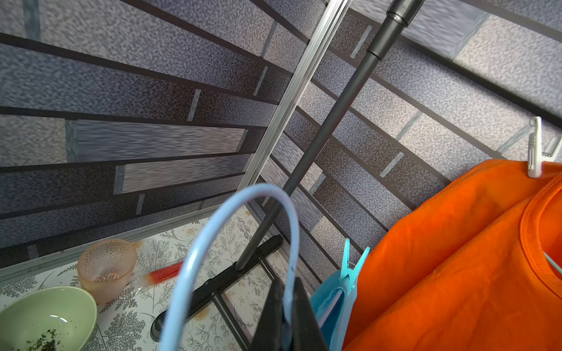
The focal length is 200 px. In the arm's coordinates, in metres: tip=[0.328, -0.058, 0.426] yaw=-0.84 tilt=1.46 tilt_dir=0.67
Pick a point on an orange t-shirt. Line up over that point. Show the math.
Orange t-shirt: at (459, 283)
Where the gripper would land: (284, 286)
Offset right in the image ~ 0.298 m
Offset up in the image ~ 0.098 m
Image right, in the arm's axes = (cos(yaw), sin(yaw)) = (cos(-0.84), sin(-0.84)) = (0.667, -0.745)
Image up, in the arm's axes = (-sin(yaw), cos(yaw)) = (0.745, 0.667)
Move = offset right * image right + offset up * image up = 0.298 * (0.667, -0.745) + 0.098 * (0.745, 0.667) = (0.272, -0.157) m
Goal = tip + move = (0.328, -0.058) + (0.272, -0.157) = (0.600, -0.215) m
Length of the move = sqrt(0.272**2 + (-0.157)**2) = 0.314 m
Lined up to begin with (within 0.02 m)? 0.314 >= 0.02, so no
